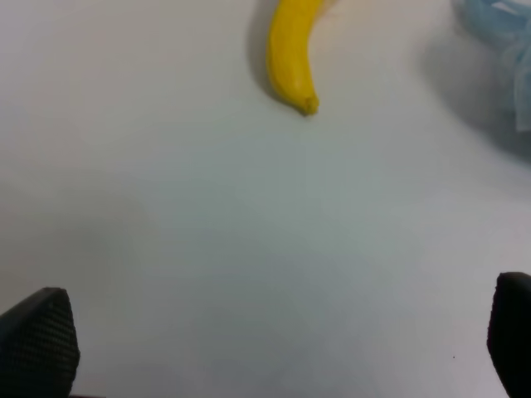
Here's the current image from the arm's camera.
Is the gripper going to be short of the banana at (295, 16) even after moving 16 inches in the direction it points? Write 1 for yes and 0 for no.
0
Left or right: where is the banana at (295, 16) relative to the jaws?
Right!
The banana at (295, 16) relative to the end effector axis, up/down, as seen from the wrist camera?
A correction of 1.9 inches up.
